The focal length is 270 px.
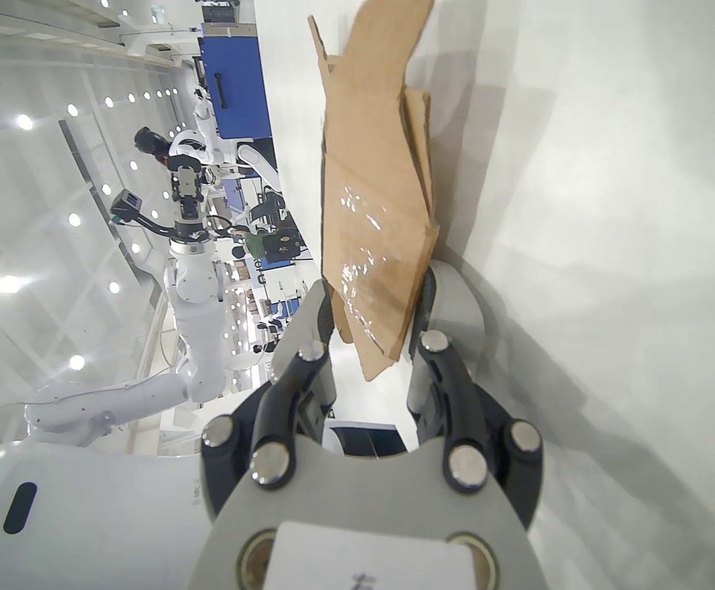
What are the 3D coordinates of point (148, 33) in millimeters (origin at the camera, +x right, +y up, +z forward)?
(-3961, 4488, 4251)

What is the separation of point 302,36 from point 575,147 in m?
0.293

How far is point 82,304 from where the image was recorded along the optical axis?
3.966m

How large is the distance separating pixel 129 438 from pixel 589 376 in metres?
6.152

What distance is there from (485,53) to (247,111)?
1507mm

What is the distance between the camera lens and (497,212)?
0.088 m

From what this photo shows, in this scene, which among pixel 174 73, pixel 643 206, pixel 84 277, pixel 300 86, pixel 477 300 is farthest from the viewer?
pixel 174 73

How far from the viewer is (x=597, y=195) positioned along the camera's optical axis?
2.39 inches

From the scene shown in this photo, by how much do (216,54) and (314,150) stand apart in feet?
4.260

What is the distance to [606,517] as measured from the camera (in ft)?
0.230

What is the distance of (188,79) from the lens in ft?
17.439

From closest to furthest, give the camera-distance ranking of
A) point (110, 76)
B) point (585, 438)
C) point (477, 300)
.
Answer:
point (585, 438)
point (477, 300)
point (110, 76)

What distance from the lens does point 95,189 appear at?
447.6cm

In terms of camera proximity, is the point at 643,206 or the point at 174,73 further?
the point at 174,73

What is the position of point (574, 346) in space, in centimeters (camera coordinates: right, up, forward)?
(5.7, -1.8, 7.3)

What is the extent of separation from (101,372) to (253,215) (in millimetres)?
3718

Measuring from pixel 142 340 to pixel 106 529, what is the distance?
6.248 meters

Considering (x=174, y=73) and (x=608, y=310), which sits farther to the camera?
(x=174, y=73)

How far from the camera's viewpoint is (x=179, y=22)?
425.0cm

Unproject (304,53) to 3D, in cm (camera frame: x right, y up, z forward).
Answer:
(-6.1, 22.2, 24.9)

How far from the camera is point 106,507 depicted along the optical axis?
0.323 metres

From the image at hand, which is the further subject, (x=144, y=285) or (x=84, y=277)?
(x=144, y=285)

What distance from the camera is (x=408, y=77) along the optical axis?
11.5 centimetres
